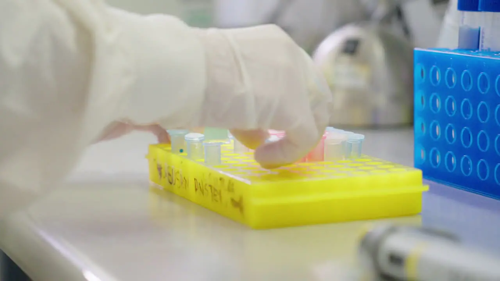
[request] What's the actual width across the white latex glove at x=264, y=92?
(A) 4.6 centimetres (B) 9.3 centimetres
[reply] B
[request] From the white latex glove at x=264, y=92, how far is the yellow tube rack at x=290, y=188?
(A) 3.7 centimetres (B) 2.3 centimetres (C) 5.9 centimetres
[reply] C
[request] How far into the scene is the white latex glove at x=264, y=92, counting from the camera?
(A) 27.5 centimetres (B) 12.6 centimetres (C) 131.4 centimetres (D) 60.1 centimetres
[reply] D
